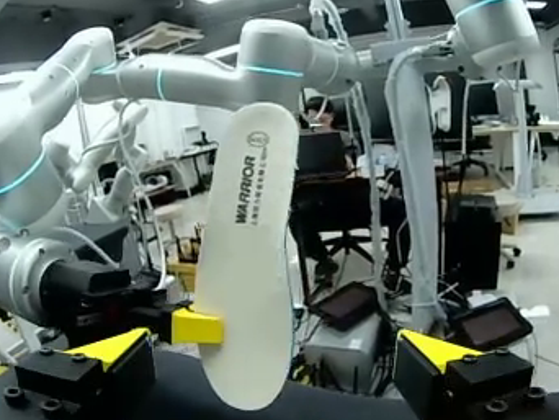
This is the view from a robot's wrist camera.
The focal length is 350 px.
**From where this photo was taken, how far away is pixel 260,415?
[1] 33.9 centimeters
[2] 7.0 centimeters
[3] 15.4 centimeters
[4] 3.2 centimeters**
[1]

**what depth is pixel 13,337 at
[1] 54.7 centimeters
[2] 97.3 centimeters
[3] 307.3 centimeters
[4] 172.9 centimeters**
[4]

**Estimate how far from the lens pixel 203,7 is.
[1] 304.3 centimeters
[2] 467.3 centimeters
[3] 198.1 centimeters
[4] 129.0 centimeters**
[2]

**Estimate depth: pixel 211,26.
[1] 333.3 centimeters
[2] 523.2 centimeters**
[2]

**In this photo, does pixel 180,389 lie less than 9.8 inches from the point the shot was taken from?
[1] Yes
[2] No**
[2]

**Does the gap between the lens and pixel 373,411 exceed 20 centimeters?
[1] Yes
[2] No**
[1]

